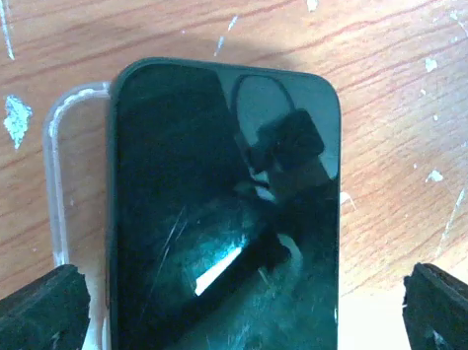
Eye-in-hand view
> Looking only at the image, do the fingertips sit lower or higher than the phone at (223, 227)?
In the image, the fingertips appear lower than the phone at (223, 227).
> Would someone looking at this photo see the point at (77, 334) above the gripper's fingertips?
No.
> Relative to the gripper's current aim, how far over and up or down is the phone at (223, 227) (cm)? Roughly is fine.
Slide 1 cm to the left and 1 cm up.
